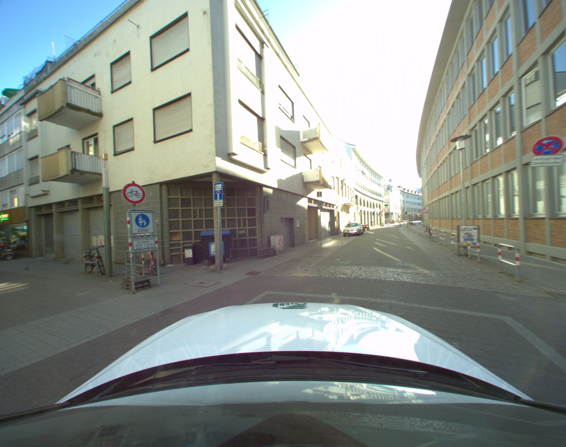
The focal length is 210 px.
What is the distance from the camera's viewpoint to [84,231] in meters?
12.6

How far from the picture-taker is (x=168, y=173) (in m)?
8.86

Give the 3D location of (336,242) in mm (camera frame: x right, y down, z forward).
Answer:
(3730, 1509, 15937)

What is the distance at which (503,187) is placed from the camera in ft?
30.3

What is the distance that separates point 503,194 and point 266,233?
35.4ft

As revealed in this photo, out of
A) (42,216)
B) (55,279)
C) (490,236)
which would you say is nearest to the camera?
(55,279)

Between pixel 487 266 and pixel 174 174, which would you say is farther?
pixel 174 174

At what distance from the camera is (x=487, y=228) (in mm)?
11001

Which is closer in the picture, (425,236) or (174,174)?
(174,174)

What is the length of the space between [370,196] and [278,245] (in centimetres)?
5068

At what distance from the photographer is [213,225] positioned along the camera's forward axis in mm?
10108

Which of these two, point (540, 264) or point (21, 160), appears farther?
point (21, 160)

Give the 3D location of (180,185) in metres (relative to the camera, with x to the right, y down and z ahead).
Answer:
(-4.84, -1.66, 9.60)

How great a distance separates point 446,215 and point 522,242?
41.9 ft

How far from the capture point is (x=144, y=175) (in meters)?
9.59

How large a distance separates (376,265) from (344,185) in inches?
1077

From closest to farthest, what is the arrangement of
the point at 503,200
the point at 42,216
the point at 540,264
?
the point at 540,264 → the point at 503,200 → the point at 42,216

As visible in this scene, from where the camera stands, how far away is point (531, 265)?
21.3 ft

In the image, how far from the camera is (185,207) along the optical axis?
9633mm

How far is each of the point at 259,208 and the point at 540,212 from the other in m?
10.7

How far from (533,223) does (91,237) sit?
21169 millimetres

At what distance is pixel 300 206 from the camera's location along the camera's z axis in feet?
50.3

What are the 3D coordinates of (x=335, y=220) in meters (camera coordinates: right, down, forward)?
(5.83, -0.25, 25.46)
